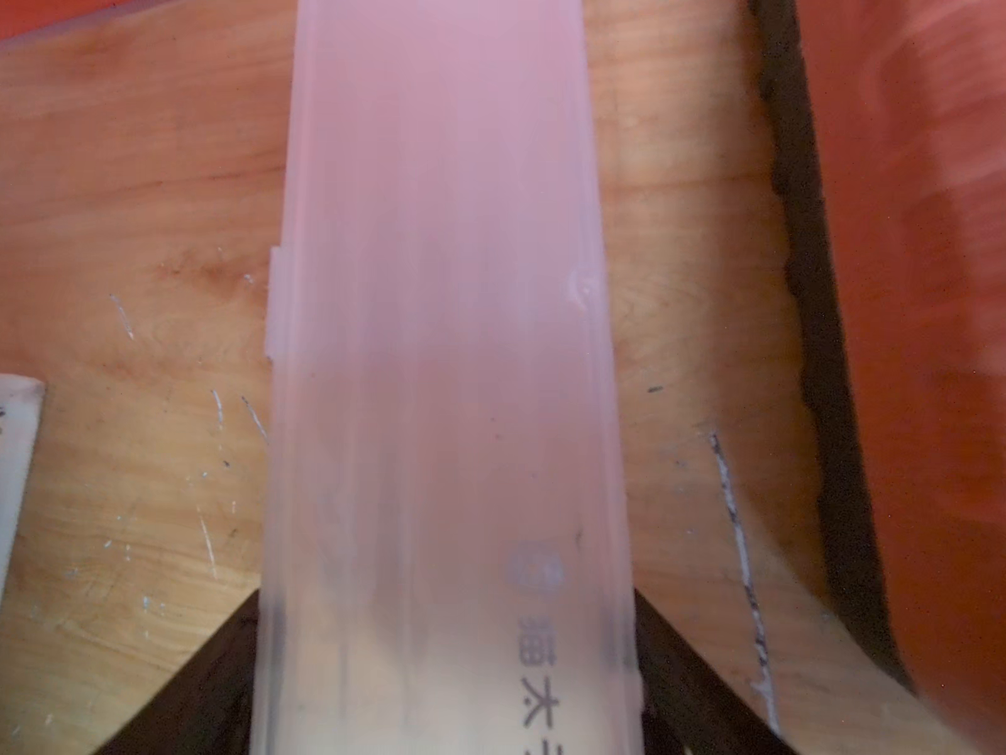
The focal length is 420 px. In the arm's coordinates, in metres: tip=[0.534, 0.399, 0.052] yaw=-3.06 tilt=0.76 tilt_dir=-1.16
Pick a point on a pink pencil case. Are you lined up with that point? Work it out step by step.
Pink pencil case: pixel (442, 295)
Where the gripper would land if lowered straight down: (473, 586)
Offset right in the picture ≈ 0.001 m
Offset up in the picture ≈ 0.067 m
Picture right, in the arm's axes = (cos(yaw), sin(yaw)) = (cos(-3.06), sin(-3.06)) = (-0.997, -0.082)
Picture up, in the arm's axes = (-sin(yaw), cos(yaw)) = (0.082, -0.997)
Move = offset right × picture right + offset up × picture up = 0.001 × (-0.997, -0.082) + 0.067 × (0.082, -0.997) = (0.004, -0.067) m
Goal = tip + move = (0.534, 0.399) + (0.004, -0.067) = (0.538, 0.332) m
Length of the move = √(0.004² + (-0.067)²) = 0.067 m
Lined up (within 0.02 m)? 0.067 ≥ 0.02, so no
